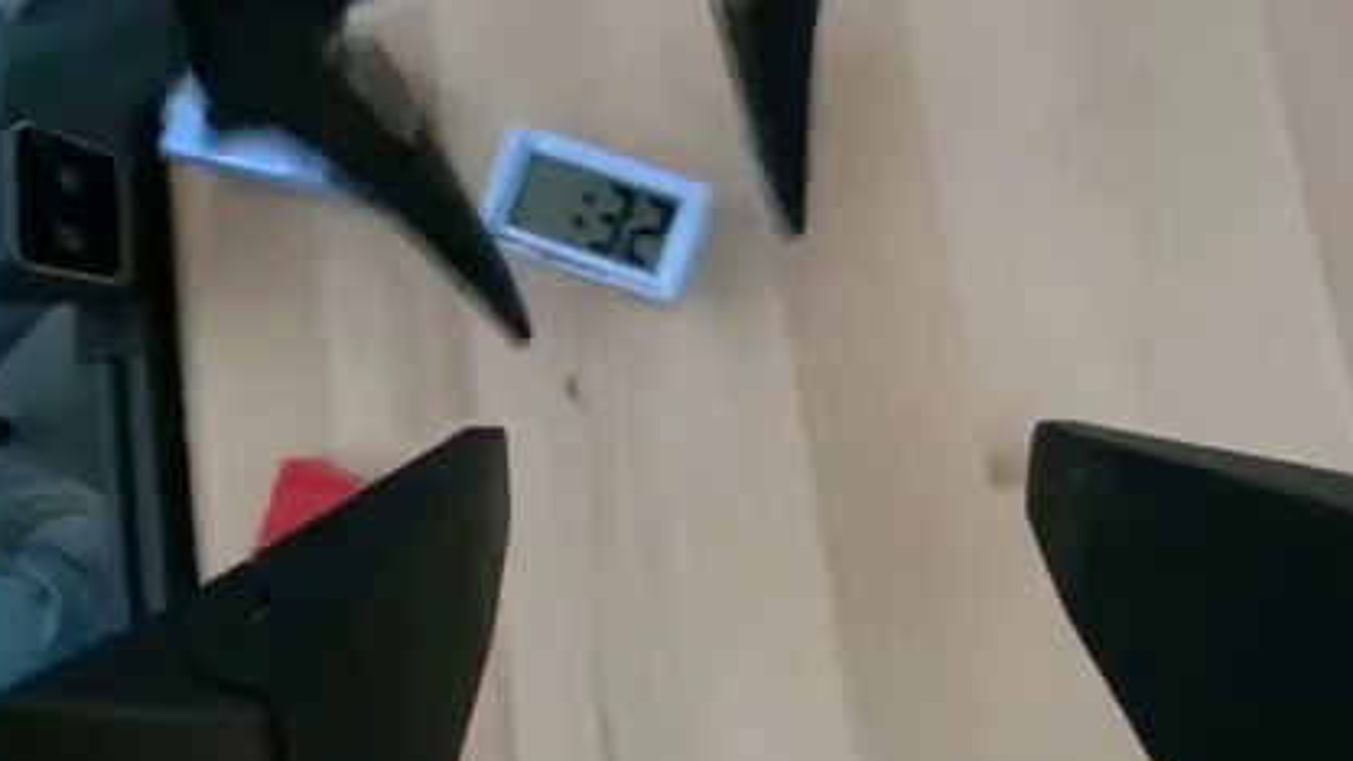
Measured end to end, the small white digital display seen at (600, 219) is approximately 64 mm.
The small white digital display seen at (600, 219) is approximately 36 mm in width.
Seen from the camera, the small white digital display seen at (600, 219) lies at a depth of 301 mm.
From where the picture was taken, the wooden table seen at (1113, 102) is about 291 mm away.
